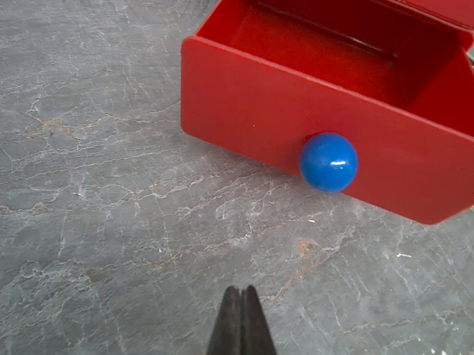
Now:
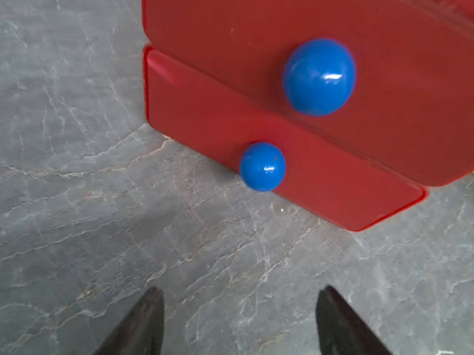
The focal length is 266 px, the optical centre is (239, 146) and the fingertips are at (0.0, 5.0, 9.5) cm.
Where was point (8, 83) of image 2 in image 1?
[101, 67]
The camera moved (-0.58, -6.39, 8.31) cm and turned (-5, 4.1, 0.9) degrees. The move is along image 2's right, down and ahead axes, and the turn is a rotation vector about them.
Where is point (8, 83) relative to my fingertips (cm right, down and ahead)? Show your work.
In image 1: (101, 67)
Lens distortion: small
Without the rotation = (101, 67) rotated by (5, -4.1, -0.9) degrees = (69, 40)
Shift in x = 69 - 8 = 61 px
Pixels from centre = 69 - 239 = -170 px
Depth = (focal length * move right - pixels from centre * move ahead) / shift = (266 * (-0.58) - (-170) * 8.31) / 61 = (-154.28 - (-1412.7)) / 61 = 1258.42 / 61 = 20.6 cm
Right of the camera ~ -17.9 cm
Down from the camera ~ -4.6 cm
From the fingertips = (right, down, depth) - fingertips = (-17.9, -4.6, 20.6) - (0.0, 5.0, 9.5) = (-17.9, -9.6, 11.1) cm
Between the fingers? no
